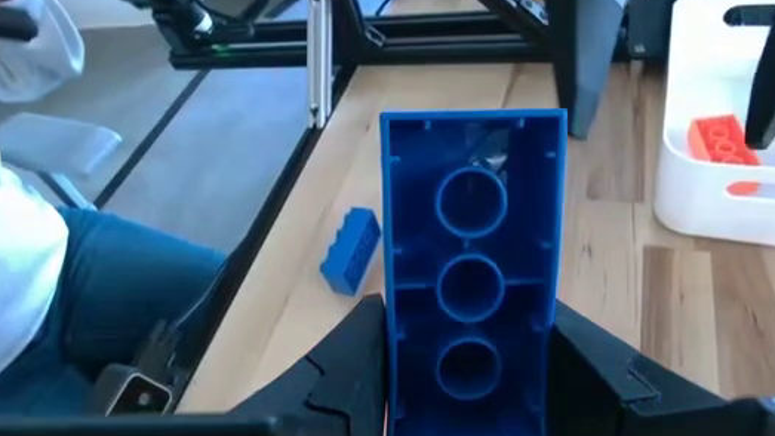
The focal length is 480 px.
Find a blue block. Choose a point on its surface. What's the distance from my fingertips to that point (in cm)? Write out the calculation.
Where the fingertips would meet: at (457, 314), depth ≈ 10.9 cm
Blue block: at (471, 163), depth ≈ 8.8 cm
Ahead = object depth - fingertip depth = 8.8 - 10.9 = -2.1 cm
Right of the fingertips ≈ 0.1 cm
Down from the fingertips ≈ -3.1 cm
Straight-line distance = sqrt(ahead^2 + right^2 + down^2) = sqrt((-2.1)^2 + 0.1^2 + (-3.1)^2) = 3.7 cm
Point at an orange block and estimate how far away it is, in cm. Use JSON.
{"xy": [716, 134], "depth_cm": 37.2}
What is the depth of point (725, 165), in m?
0.28
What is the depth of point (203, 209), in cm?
171.0
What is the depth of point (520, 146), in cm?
8.7
